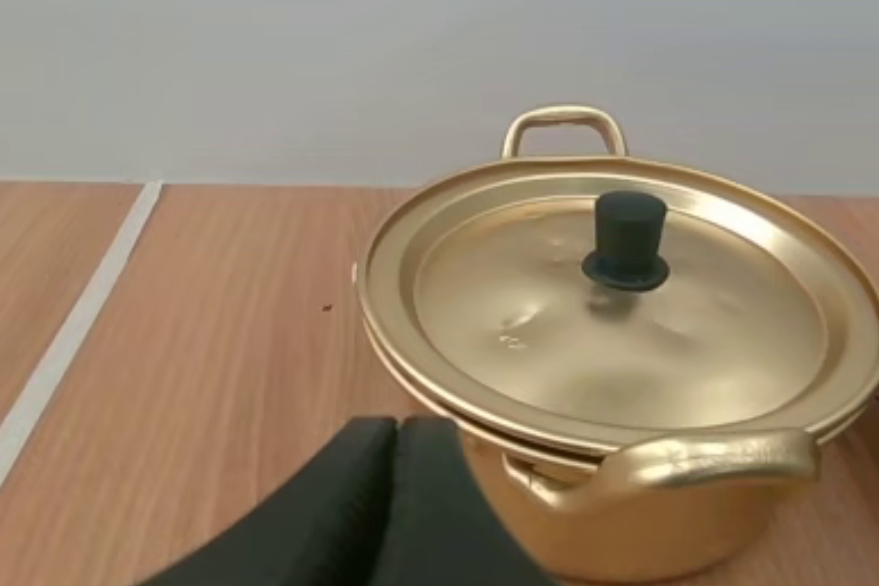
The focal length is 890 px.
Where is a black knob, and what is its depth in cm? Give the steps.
Location: (625, 239)
Opposite edges: (625, 191), (625, 291)
Size in the image = 291 − 191 = 100 px
Real size ≈ 3.2 cm
Distance from the camera = focal length × real size ÷ size in the image = 890 × 3.2 ÷ 100 = 28.5 cm
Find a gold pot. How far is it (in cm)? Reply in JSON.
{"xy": [630, 400], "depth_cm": 23.9}
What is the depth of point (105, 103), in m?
0.458
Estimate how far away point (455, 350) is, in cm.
25.8
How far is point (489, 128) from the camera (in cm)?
47.6
